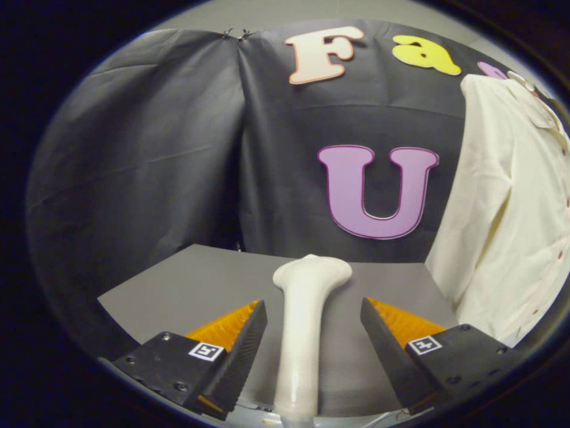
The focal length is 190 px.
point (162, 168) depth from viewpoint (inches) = 16.5
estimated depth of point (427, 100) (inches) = 13.1
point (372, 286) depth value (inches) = 9.9
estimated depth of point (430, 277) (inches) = 9.4
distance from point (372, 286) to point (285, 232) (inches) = 16.2
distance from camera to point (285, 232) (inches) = 25.2
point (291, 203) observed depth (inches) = 23.8
